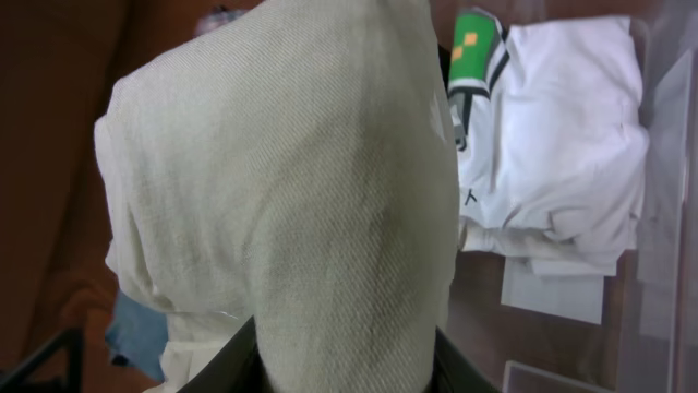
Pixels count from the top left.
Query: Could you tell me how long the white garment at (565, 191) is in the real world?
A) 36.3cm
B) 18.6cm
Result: B)
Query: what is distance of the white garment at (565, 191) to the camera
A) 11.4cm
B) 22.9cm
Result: B)
